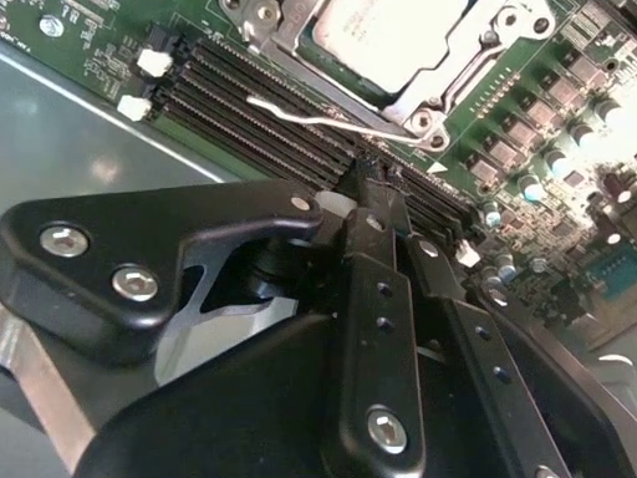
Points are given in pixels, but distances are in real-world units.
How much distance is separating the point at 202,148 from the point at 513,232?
0.143 meters

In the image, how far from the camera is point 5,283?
0.225 ft

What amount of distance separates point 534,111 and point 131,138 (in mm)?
157

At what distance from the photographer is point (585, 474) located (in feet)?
0.279

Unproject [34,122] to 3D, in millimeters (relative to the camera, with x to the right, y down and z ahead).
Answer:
(-114, -47, 198)

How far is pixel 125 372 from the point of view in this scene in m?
0.071

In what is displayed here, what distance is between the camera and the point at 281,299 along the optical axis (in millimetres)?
118

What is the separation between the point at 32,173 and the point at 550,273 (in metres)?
0.241

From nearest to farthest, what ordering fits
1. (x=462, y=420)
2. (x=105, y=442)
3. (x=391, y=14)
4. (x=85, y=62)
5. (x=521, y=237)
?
(x=105, y=442) → (x=462, y=420) → (x=391, y=14) → (x=85, y=62) → (x=521, y=237)

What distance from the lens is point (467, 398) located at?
79 mm

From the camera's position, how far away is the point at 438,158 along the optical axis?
203 mm

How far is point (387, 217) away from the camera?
0.421ft

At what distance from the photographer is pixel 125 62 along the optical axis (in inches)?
7.41

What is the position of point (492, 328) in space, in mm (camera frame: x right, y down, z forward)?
(34, 17, 97)

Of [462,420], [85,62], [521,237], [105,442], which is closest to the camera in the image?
[105,442]

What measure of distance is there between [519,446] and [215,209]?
0.064 m

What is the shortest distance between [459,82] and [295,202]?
10.0 centimetres

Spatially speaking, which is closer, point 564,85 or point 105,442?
point 105,442

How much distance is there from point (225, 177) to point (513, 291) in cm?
15.0

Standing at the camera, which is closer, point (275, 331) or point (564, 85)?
point (275, 331)

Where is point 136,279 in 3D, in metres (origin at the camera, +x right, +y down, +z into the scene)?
(-0.026, 0.006, 0.072)

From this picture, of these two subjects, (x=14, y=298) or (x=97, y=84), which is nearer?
(x=14, y=298)

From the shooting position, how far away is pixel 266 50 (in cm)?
17.8
